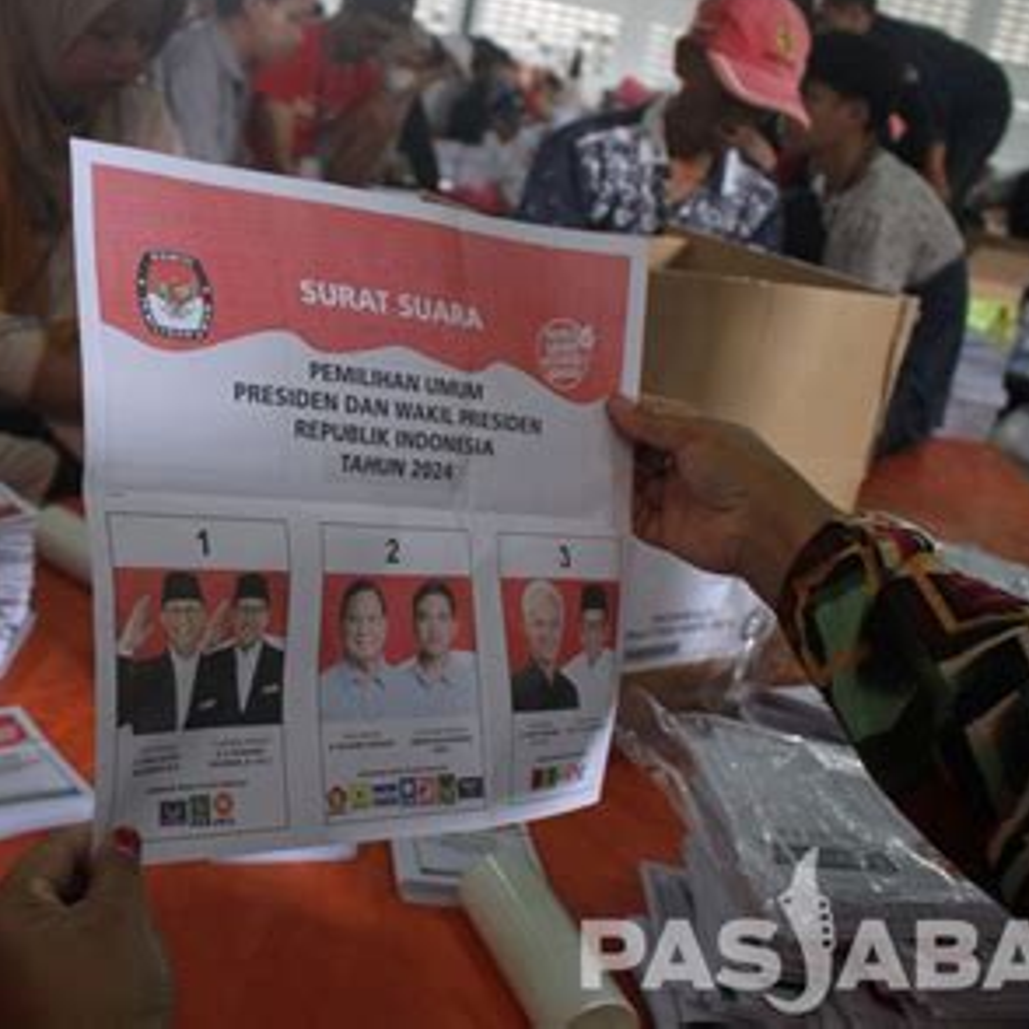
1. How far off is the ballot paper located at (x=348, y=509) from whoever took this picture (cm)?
About 103.2 centimetres.
